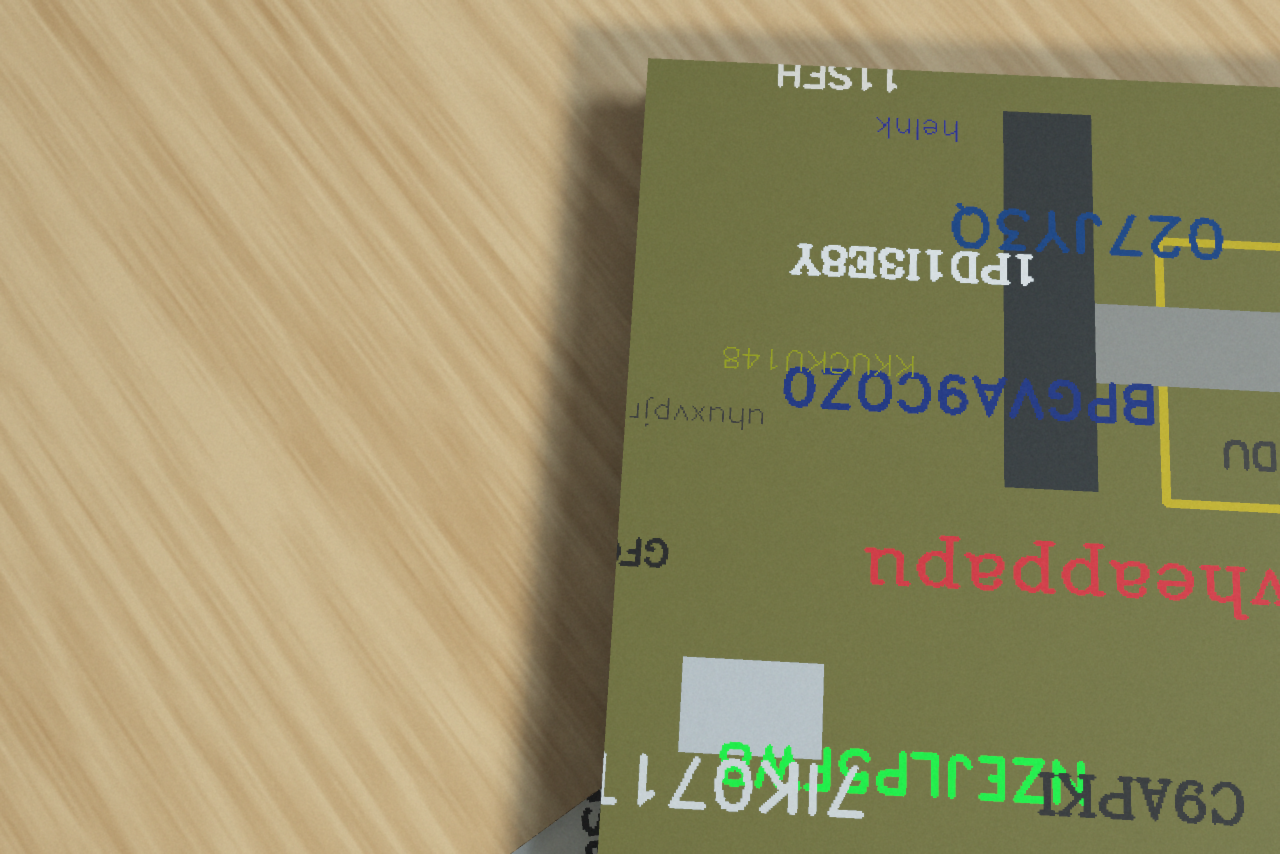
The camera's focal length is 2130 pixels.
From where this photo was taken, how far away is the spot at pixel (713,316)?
That's 355 millimeters.
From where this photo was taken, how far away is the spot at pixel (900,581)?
That's 339 millimeters.
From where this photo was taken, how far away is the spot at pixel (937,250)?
That's 359 millimeters.
